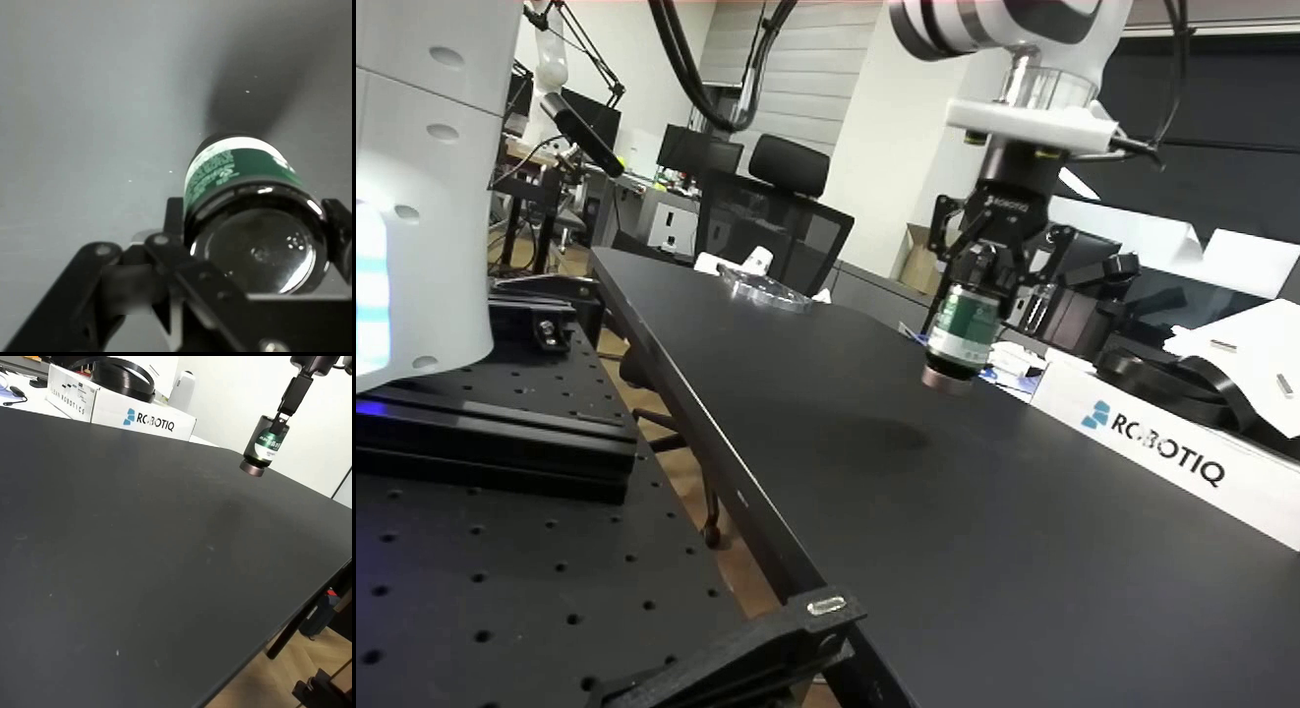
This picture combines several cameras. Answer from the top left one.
1. Which is nearer to us in this shot, pixel x=257, y=308 or the medicine bottle at x=248, y=164?
pixel x=257, y=308
2. Depth reading at pixel x=241, y=242?
about 15.1 cm
3. Distance of pixel x=137, y=136 relative to pixel x=241, y=307?
about 24.3 cm
4. What's the distance to pixel x=244, y=279 from the camera position?
about 15.6 cm
5. Please tell me the depth of pixel x=137, y=136 as seen from the camera.
about 31.2 cm
6. Can you tell how far pixel x=132, y=251 is from the camera?
about 12.3 cm
7. Which one is closer up, pixel x=114, y=246 or pixel x=241, y=307?
pixel x=241, y=307
